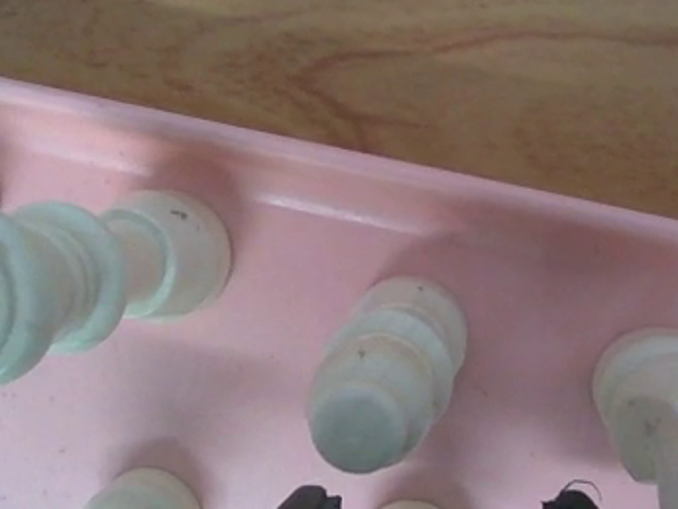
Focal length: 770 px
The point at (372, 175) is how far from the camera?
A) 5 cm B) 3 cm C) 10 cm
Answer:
C
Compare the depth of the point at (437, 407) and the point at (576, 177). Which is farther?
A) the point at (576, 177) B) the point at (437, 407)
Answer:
A
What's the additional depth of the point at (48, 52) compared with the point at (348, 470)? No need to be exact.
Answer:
5 cm.
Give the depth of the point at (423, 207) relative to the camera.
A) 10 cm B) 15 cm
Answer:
A
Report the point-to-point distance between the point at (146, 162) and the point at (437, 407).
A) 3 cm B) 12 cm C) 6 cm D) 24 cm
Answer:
C
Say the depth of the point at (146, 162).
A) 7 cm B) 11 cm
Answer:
B
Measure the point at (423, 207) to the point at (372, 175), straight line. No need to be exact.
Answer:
1 cm.
